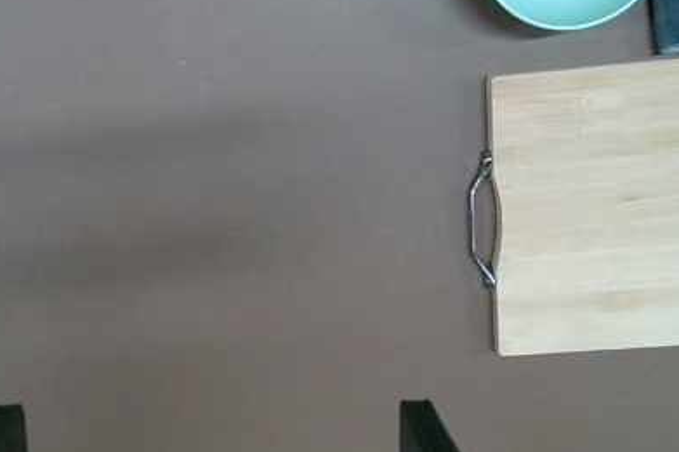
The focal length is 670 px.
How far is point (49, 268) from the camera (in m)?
0.591
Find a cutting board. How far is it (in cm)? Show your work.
Position in the image: (655, 212)
Edges: (643, 63), (659, 345)
Size in the image = √((659 - 643)² + (345 - 63)²) = 282 px
True size ≈ 23.3 cm
Distance = focal length · true size / size in the image = 670 · 23.3 / 282 = 55.4 cm
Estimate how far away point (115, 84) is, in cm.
55.2
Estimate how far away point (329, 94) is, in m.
0.543
